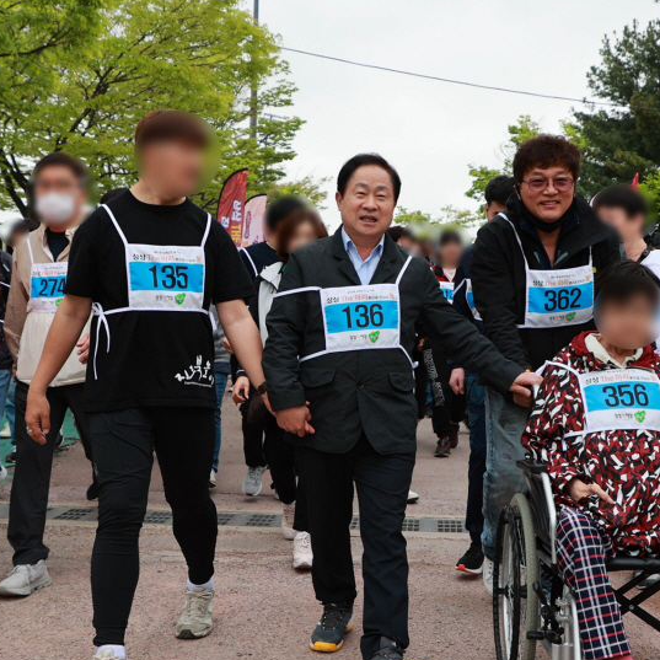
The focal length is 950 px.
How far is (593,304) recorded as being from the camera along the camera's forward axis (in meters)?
3.78

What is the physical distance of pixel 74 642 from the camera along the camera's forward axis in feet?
12.5

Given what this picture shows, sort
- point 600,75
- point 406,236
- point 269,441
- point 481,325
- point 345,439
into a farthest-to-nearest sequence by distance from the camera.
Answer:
1. point 600,75
2. point 406,236
3. point 269,441
4. point 481,325
5. point 345,439

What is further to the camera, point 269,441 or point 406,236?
point 406,236

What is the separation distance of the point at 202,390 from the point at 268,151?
72.0ft

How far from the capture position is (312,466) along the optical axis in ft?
11.5

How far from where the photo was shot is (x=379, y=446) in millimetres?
3337

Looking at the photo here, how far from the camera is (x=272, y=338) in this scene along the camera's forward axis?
3.39 meters

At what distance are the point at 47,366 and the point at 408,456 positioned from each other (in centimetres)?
136

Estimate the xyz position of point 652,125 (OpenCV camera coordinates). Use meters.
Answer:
(10.03, -6.35, 29.56)

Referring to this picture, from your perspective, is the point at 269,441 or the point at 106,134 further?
the point at 106,134

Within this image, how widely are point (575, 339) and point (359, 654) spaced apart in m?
1.48

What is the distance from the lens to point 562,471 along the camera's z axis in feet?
10.2

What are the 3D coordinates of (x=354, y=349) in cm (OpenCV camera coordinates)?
(9, 7, 338)

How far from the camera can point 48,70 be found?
38.0 feet

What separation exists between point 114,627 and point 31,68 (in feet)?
30.1

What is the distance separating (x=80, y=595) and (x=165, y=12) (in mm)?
13909

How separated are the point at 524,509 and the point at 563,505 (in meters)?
0.14

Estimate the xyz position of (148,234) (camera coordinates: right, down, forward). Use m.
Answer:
(-0.64, -0.34, 3.42)

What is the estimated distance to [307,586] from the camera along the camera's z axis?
461 centimetres

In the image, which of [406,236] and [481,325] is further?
[406,236]

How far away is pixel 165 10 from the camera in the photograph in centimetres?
1662

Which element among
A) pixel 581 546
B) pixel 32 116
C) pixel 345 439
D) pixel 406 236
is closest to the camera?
pixel 581 546
